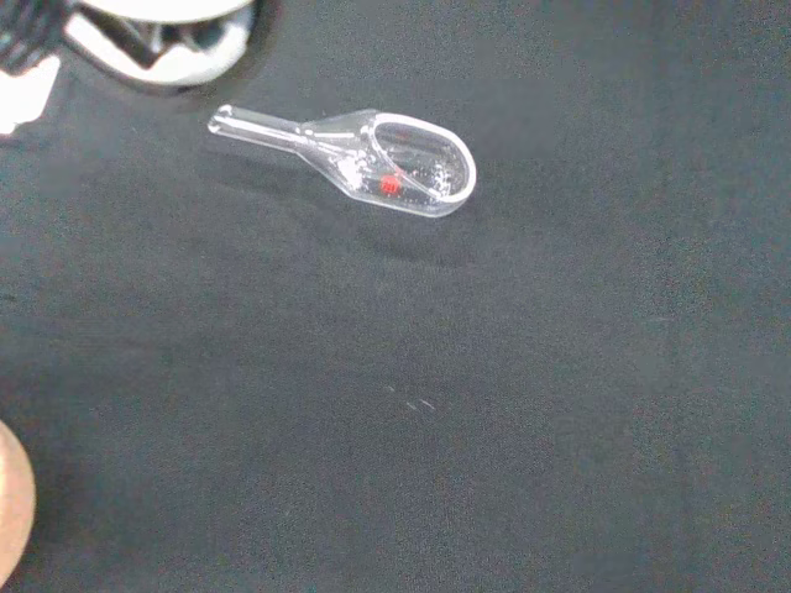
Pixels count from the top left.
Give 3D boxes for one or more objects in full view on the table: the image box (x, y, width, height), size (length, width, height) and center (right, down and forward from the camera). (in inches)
- clear glass scoop: [208, 105, 268, 112]; [4.2, 1.1, 1.0]; [-0.8, -2.3, 12.0] in

